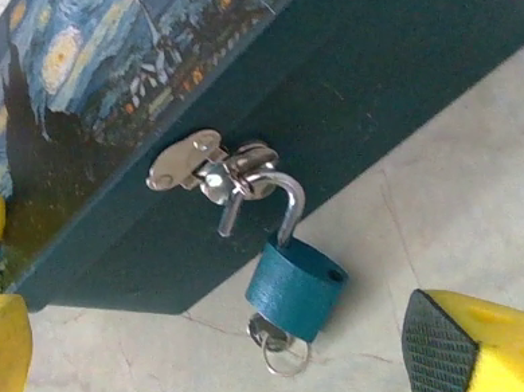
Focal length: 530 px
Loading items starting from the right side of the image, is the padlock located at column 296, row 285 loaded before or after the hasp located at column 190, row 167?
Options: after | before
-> before
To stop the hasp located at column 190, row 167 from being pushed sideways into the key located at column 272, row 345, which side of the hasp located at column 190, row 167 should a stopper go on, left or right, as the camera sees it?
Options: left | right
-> right
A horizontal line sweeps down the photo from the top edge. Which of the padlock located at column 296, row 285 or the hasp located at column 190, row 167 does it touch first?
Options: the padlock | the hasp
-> the hasp
